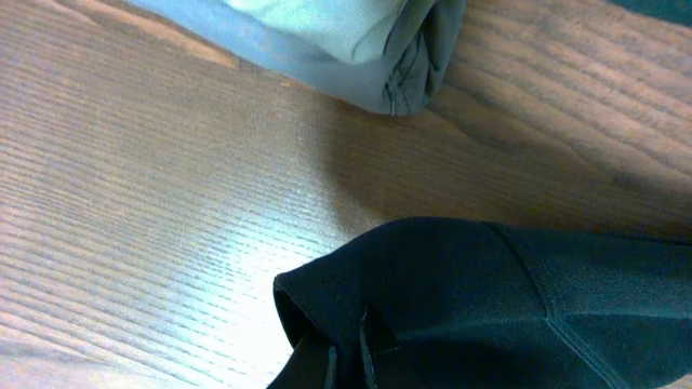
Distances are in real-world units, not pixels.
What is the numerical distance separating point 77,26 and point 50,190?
9.0 cm

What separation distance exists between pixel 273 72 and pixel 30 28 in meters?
0.130

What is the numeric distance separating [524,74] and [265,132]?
0.147 meters

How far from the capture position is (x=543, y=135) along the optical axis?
0.642ft

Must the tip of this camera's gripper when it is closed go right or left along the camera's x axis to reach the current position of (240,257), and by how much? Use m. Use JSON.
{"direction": "left", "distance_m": 0.060}

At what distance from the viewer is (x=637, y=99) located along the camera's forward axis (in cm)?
19.6

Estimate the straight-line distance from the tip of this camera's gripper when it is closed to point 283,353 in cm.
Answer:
12.7

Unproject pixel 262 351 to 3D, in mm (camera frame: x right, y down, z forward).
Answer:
(-50, 90, 201)

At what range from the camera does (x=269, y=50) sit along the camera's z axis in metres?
0.162

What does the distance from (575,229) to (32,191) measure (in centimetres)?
30.6

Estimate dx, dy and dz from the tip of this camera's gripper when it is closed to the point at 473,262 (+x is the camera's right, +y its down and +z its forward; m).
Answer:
(0.058, -0.003, 0.065)

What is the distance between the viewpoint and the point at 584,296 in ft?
0.541

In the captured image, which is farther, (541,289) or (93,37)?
(93,37)

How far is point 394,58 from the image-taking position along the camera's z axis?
152mm

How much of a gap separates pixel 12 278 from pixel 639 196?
1.175 ft

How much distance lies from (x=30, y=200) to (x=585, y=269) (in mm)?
292

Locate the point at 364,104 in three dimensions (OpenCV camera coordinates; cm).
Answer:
(0.8, -4.4, 17.2)

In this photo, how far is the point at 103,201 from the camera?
193 millimetres

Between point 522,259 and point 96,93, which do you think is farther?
point 96,93

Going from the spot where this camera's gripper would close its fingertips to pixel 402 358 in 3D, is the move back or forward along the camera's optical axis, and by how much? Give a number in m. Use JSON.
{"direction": "back", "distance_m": 0.032}

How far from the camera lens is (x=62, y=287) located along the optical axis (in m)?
0.196

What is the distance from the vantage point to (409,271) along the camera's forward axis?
0.494ft

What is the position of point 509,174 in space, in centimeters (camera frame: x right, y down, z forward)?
(9.0, -1.1, 19.7)

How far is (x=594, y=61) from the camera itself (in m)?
0.193
